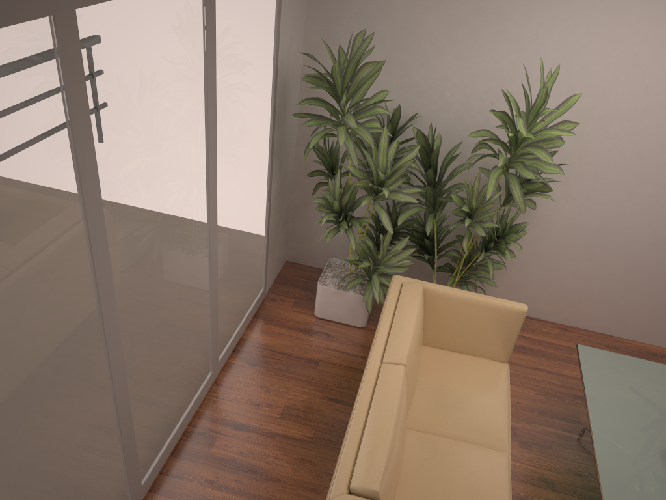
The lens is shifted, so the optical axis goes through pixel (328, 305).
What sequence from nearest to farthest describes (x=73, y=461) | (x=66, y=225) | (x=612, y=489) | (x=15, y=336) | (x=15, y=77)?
1. (x=15, y=77)
2. (x=15, y=336)
3. (x=66, y=225)
4. (x=73, y=461)
5. (x=612, y=489)

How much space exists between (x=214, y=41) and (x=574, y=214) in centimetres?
293

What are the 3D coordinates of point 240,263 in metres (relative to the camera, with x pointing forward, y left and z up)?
(3.82, 0.58, 0.28)

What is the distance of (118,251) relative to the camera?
7.34 feet

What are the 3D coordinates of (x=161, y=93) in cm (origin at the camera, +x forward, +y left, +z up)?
(228, 66, 84)

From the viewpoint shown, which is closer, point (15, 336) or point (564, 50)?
point (15, 336)

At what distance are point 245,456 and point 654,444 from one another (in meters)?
2.26

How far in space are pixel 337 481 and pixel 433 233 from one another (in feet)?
7.79

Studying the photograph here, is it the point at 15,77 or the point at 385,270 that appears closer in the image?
the point at 15,77

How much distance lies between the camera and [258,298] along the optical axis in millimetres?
4450

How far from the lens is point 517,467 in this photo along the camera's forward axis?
355 centimetres

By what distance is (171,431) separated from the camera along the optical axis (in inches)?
129

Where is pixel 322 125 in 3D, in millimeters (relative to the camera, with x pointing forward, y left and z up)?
(3835, 39, 1205)

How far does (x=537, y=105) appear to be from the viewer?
3.21 metres

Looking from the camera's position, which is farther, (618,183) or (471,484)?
(618,183)

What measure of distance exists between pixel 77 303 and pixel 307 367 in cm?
220

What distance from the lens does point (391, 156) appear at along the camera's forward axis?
143 inches

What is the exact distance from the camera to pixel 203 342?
11.4 ft

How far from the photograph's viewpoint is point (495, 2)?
143 inches

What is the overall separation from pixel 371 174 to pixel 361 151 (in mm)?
212

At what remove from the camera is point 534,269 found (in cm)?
461

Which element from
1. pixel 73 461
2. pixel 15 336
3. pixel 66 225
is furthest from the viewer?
pixel 73 461

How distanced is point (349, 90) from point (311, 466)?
2.27 m
